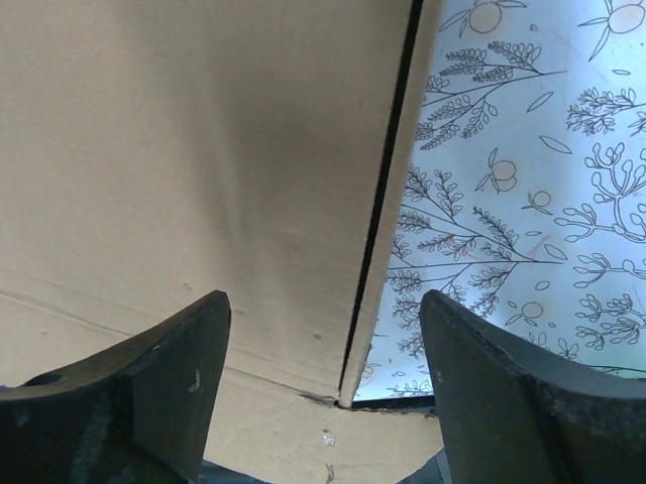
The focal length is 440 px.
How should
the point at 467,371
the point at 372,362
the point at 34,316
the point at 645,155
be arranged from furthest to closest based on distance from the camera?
the point at 34,316, the point at 372,362, the point at 645,155, the point at 467,371

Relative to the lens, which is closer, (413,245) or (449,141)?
(449,141)

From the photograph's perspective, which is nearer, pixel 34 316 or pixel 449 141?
pixel 449 141

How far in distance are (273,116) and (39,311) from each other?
0.225 metres

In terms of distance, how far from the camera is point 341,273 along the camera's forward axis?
0.713ft

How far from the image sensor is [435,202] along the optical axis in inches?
7.78

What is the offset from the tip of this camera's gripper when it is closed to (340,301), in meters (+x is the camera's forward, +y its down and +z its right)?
(0.075, 0.011, 0.008)

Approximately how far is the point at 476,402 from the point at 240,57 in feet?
0.527

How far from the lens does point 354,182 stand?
19.5 centimetres

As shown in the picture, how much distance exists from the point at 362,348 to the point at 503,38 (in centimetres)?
16.1

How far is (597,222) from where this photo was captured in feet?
0.595

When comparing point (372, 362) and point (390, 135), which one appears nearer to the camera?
point (390, 135)

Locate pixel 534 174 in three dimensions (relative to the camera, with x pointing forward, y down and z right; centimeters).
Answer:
(18.1, -2.8, 8.8)

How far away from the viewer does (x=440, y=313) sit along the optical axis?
0.124m

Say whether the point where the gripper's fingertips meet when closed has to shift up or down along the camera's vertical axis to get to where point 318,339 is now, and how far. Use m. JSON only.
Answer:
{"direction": "down", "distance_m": 0.033}

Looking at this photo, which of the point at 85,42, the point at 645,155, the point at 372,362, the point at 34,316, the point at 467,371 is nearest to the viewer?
the point at 467,371

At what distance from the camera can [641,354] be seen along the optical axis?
0.648ft

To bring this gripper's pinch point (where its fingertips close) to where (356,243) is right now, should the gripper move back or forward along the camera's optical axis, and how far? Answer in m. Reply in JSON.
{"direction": "forward", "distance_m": 0.060}

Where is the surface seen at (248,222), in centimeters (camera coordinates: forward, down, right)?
(21.7, -1.0, -3.7)

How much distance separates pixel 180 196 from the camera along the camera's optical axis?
222mm

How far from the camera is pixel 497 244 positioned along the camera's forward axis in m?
0.197

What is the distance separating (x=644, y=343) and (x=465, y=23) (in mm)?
162

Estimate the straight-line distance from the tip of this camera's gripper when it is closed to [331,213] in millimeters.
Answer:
64

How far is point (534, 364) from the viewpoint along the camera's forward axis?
0.270ft

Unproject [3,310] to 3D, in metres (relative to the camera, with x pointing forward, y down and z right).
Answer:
(0.307, 0.048, -0.226)

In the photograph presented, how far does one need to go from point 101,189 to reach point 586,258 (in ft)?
0.791

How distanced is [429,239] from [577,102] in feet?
0.266
